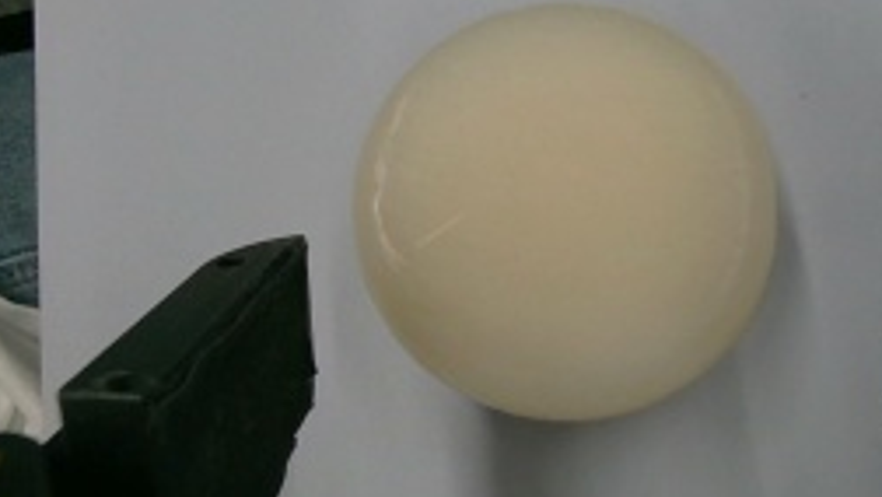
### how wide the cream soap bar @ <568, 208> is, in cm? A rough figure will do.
roughly 6cm

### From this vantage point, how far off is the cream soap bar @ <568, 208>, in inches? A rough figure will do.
4in or so.

